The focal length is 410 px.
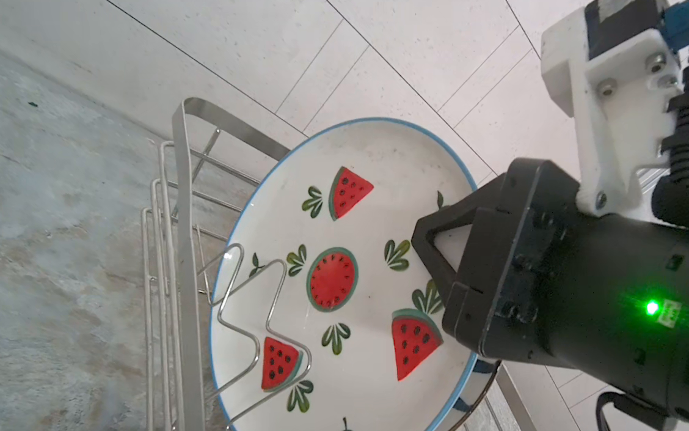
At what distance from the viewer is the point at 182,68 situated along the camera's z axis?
1.485ft

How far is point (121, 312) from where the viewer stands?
293mm

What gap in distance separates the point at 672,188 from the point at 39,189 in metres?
0.37

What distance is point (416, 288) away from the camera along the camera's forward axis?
231 mm

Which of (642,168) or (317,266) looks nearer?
(642,168)

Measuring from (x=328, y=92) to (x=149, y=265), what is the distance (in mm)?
265

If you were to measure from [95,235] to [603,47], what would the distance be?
33.1 centimetres

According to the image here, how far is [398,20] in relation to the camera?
0.46 m

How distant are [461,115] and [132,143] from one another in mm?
375

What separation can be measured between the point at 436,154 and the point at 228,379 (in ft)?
0.60

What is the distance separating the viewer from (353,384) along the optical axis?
0.23 meters

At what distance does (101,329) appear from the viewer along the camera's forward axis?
0.908ft

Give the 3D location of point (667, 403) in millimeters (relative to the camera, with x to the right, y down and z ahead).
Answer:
(97, 53, 103)

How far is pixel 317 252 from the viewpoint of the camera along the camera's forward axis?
28.5 cm

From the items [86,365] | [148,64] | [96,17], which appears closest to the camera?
[86,365]

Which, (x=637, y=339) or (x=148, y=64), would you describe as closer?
(x=637, y=339)

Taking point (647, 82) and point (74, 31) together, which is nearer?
point (647, 82)

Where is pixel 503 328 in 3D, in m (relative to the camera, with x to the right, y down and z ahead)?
(0.055, 0.037, 0.130)

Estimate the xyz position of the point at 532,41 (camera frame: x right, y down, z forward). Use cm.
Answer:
(23.4, -19.7, 50.0)

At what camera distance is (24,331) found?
250mm

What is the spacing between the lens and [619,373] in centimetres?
11.5

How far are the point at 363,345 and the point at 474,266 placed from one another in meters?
0.12

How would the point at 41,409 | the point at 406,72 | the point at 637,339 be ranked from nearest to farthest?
the point at 637,339 < the point at 41,409 < the point at 406,72
